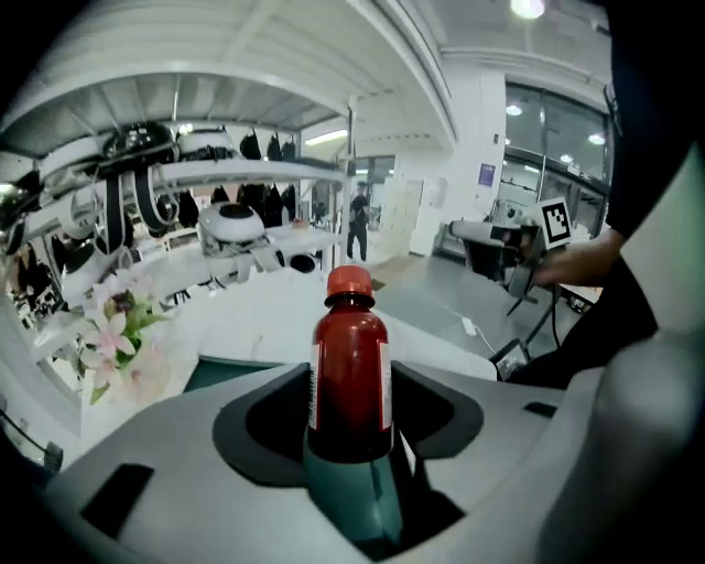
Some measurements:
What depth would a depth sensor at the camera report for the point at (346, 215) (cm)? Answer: ~113.7 cm.
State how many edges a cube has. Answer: A cube has 12 edges.
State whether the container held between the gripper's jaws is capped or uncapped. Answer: Capped
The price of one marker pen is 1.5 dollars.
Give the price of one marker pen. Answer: 1.5 dollars
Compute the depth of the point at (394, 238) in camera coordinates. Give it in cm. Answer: ~376.7 cm.
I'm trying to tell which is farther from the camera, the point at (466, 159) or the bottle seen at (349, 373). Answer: The point at (466, 159).
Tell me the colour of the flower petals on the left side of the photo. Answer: The petals are pale pink.
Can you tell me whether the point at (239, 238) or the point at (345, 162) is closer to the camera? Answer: The point at (239, 238).
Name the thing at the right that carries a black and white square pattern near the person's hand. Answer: A hand-held device with a marker
